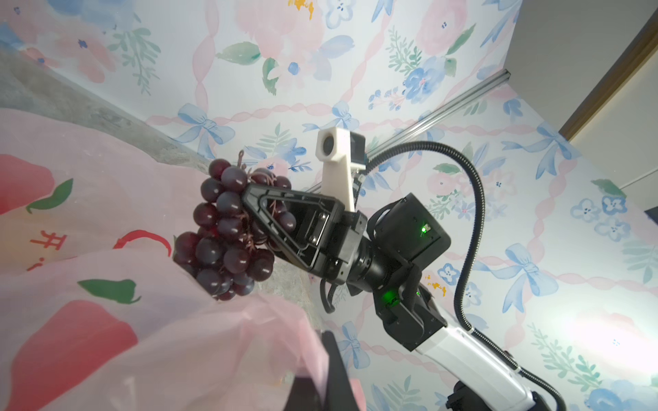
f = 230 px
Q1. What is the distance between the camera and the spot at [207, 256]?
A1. 6.9in.

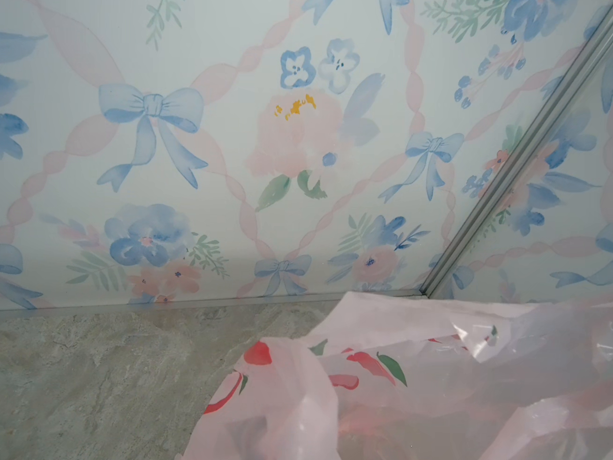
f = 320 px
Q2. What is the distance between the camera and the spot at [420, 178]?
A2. 29.7in.

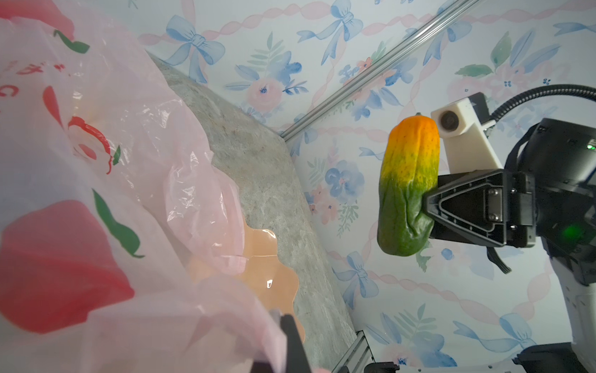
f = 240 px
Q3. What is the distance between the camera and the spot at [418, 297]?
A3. 28.9in.

